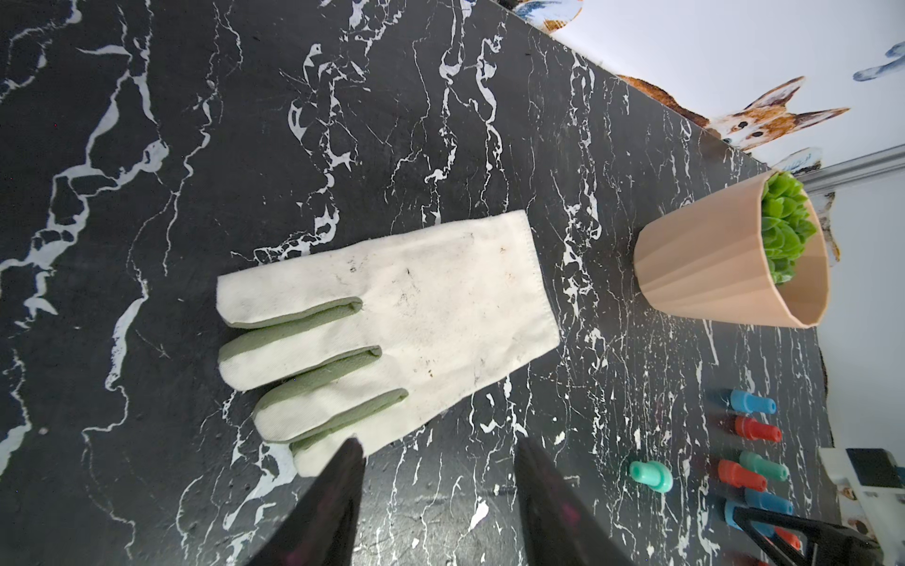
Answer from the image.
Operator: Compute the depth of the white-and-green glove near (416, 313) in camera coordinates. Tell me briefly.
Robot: Roughly 24.3 centimetres.
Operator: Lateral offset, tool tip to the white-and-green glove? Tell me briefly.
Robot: 2.0 centimetres left.
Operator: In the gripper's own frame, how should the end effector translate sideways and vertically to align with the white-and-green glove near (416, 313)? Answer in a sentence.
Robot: The gripper should go 2.0 centimetres left and 4.6 centimetres down.
